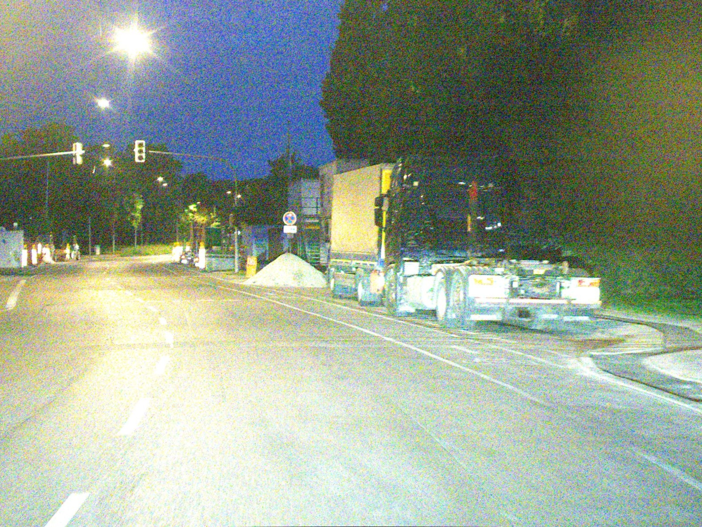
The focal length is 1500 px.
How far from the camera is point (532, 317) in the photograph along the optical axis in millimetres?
30201

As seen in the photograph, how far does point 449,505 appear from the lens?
29.6 ft

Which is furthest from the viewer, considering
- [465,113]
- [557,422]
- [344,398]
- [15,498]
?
[465,113]

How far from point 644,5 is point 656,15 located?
1.30ft

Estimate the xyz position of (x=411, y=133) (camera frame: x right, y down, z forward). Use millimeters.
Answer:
(2624, -5612, 65257)

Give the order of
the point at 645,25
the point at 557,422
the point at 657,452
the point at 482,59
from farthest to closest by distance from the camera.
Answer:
the point at 482,59, the point at 645,25, the point at 557,422, the point at 657,452

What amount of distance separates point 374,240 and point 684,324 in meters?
11.4

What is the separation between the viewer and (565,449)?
38.7ft

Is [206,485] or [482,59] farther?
[482,59]

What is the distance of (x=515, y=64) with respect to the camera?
48.5 m

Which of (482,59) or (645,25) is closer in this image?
(645,25)

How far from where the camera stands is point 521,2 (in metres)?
52.4

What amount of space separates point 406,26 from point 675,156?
1583 inches

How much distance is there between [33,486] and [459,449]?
11.5 ft

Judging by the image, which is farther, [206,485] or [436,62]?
[436,62]

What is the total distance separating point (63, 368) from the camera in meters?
20.8

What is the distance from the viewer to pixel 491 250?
112 feet

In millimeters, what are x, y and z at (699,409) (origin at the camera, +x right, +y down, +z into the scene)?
(3519, 1460, 15168)

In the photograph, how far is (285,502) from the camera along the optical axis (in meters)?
9.20

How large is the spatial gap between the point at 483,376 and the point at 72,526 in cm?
1103

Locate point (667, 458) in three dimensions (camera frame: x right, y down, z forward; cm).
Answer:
(243, 148, 1152)

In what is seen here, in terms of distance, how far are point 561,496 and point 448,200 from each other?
2475cm

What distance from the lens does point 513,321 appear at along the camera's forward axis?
1112 inches
